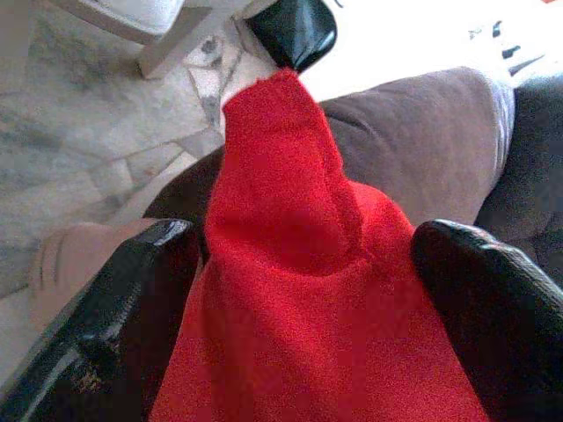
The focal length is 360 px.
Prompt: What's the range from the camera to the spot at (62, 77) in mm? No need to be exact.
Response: Approx. 616mm.

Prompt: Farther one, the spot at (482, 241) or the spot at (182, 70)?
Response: The spot at (182, 70).

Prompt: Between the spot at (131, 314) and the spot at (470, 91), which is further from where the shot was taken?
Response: The spot at (470, 91).

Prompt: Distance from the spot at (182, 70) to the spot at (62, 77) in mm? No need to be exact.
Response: Approx. 240mm.

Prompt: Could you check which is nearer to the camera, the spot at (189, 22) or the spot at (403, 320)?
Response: The spot at (403, 320).

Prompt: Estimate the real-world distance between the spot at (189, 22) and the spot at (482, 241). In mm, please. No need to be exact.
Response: Approx. 591mm.

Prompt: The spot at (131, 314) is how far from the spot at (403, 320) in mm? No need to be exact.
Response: Approx. 64mm.

